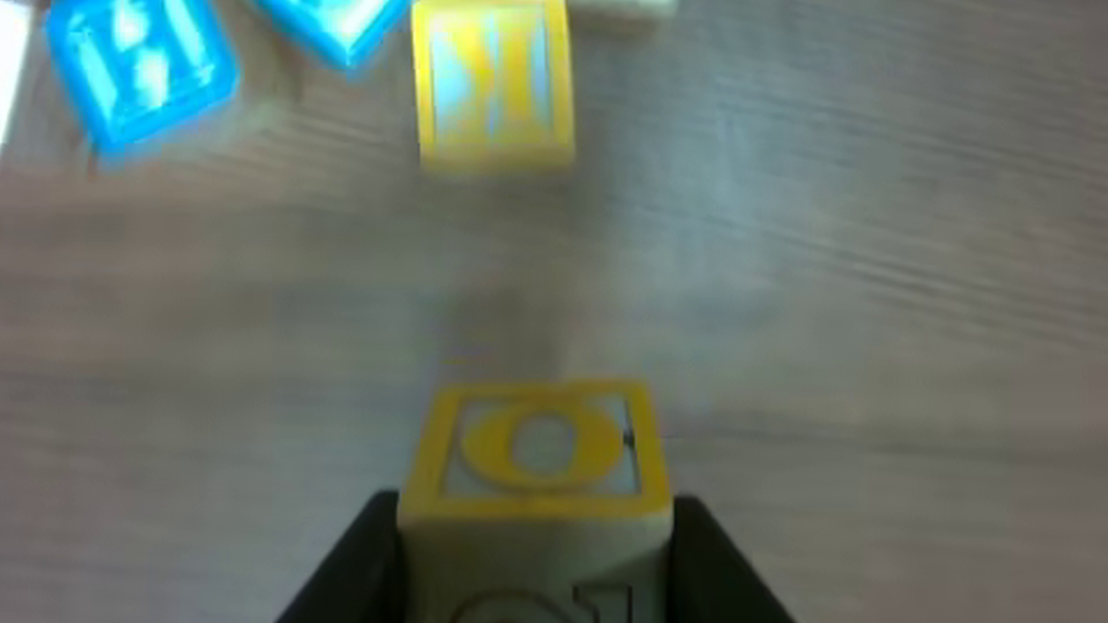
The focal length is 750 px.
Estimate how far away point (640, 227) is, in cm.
17.3
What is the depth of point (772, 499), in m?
0.177
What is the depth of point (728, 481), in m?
0.176
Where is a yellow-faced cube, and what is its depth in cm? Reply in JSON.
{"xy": [534, 506], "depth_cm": 8.0}
